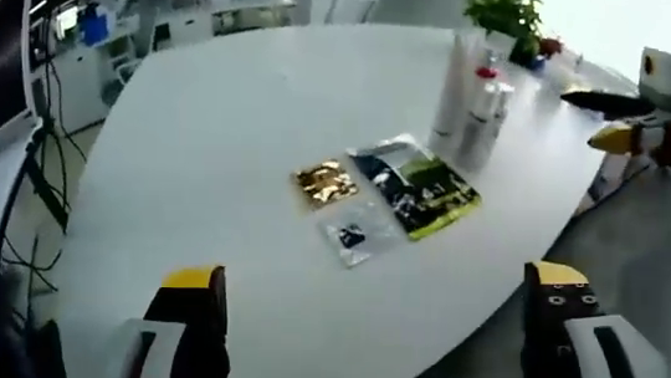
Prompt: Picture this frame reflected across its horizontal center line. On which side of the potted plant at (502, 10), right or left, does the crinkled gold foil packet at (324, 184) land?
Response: left

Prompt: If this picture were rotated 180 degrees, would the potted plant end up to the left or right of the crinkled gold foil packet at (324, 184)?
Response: left

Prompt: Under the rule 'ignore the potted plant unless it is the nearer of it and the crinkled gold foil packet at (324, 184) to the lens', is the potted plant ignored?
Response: yes

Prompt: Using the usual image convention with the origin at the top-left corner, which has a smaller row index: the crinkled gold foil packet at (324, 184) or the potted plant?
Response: the potted plant

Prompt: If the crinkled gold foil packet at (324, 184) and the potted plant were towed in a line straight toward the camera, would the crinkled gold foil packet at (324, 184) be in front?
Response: yes

